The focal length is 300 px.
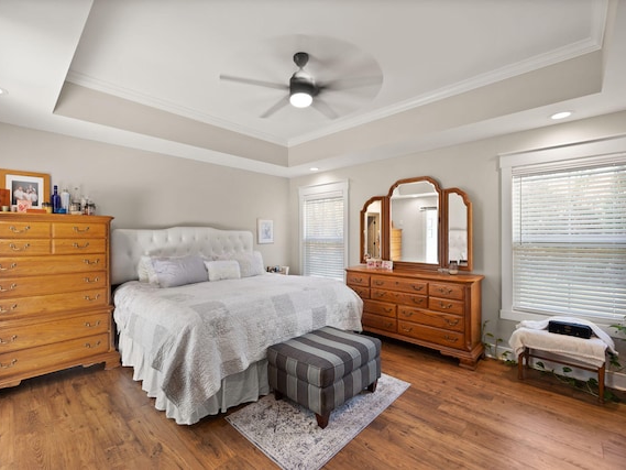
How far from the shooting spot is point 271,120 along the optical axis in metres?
3.88

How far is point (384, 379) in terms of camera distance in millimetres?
2925

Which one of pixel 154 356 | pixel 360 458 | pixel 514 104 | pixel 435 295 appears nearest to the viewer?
pixel 360 458

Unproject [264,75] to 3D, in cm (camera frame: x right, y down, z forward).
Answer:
(-45, -147, 274)

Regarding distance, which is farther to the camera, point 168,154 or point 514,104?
point 168,154

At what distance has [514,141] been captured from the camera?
3321 mm

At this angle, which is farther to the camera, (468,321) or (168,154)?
(168,154)

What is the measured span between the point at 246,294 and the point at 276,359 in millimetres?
647

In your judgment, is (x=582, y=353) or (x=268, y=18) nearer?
(x=268, y=18)

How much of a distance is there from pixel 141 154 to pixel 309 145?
229 centimetres

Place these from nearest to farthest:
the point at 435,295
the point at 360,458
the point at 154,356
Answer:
the point at 360,458, the point at 154,356, the point at 435,295

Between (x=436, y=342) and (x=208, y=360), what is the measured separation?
2515 mm

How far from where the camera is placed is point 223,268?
367cm

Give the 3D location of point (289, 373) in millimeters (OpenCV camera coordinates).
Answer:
(-182, 1058, 2277)

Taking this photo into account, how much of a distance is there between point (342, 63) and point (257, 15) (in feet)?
2.83

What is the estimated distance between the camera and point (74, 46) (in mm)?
1786

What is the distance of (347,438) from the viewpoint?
205cm

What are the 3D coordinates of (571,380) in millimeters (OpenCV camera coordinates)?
(2411, 1361, 2913)

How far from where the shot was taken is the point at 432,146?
3.77 meters

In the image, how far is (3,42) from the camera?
1675mm

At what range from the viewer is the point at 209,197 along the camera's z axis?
4.48 metres

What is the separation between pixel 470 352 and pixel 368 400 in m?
1.34

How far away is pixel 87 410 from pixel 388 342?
3242 millimetres
